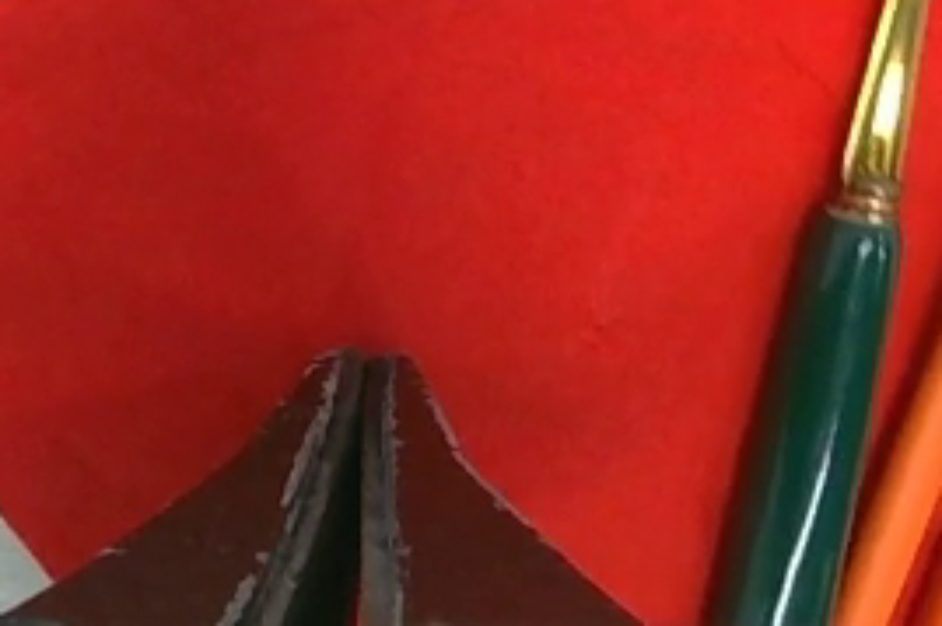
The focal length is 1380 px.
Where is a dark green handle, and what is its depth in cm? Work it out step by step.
Position in the image: (800, 477)
Edges: (765, 411), (868, 432)
Size in pixels = sqrt((868 - 765)^2 + (432 - 411)^2) = 105 px
Real size ≈ 1.2 cm
Distance from the camera = focal length * real size / size in pixels = 1380 * 1.2 / 105 = 15.8 cm
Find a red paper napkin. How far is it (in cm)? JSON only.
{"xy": [467, 68], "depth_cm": 14.7}
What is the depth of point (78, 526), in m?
0.148
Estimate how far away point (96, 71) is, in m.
0.136
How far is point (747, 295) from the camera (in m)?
0.165
